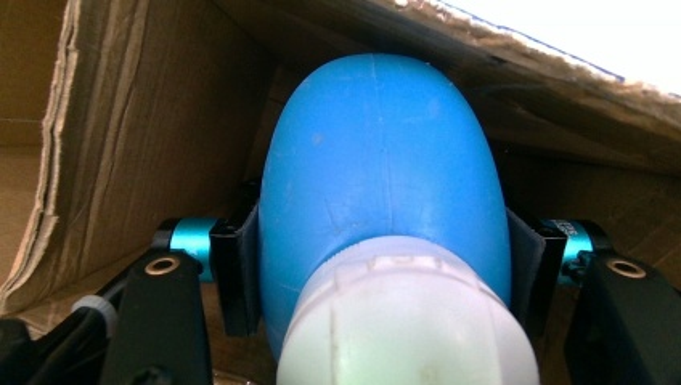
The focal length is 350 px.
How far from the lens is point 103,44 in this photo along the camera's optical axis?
0.253ft

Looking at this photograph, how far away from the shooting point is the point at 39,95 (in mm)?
174

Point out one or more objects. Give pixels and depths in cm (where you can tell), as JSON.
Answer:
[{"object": "blue bottle", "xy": [386, 161]}, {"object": "white cap", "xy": [407, 320], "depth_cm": 5.4}]

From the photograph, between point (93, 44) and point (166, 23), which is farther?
point (166, 23)

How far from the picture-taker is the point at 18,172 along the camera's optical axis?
0.471 ft

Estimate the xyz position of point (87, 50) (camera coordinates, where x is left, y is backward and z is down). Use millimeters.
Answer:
(54, -73, -30)

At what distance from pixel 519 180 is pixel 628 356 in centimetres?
18.7

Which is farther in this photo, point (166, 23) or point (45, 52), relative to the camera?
point (45, 52)

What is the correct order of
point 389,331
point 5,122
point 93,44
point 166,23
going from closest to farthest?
point 389,331 < point 93,44 < point 166,23 < point 5,122

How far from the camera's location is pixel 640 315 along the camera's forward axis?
60 mm

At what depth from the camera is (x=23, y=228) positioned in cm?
11.1

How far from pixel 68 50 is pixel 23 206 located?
8.4cm

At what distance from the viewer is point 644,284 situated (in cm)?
6.7

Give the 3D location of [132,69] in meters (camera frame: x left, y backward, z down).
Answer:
(0.054, -0.089, -0.032)

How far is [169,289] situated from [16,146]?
0.165 m

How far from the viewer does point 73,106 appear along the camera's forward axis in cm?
7.5

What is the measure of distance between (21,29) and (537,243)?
0.218 m

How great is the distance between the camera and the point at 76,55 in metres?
0.071
